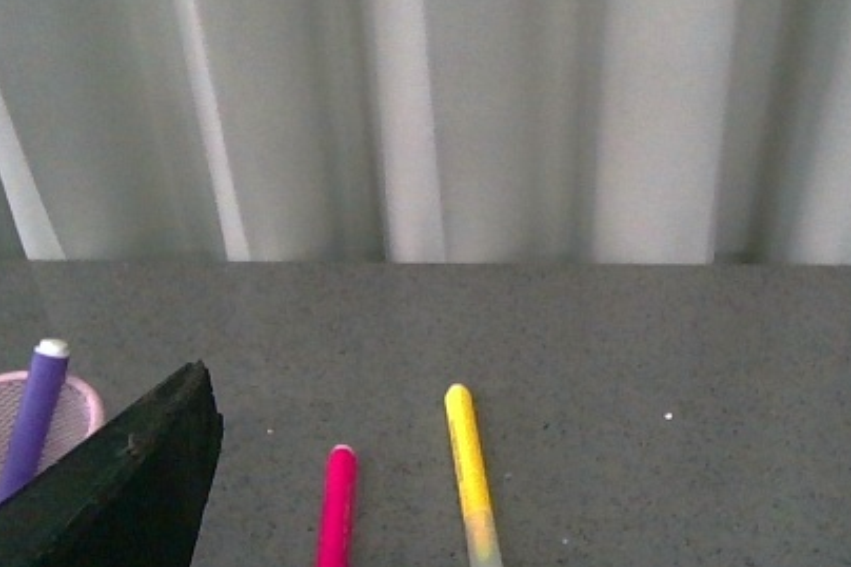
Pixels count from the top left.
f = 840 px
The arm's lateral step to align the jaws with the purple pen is 17.9 centimeters to the left.
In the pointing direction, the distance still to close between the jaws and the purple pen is 17.8 centimeters.
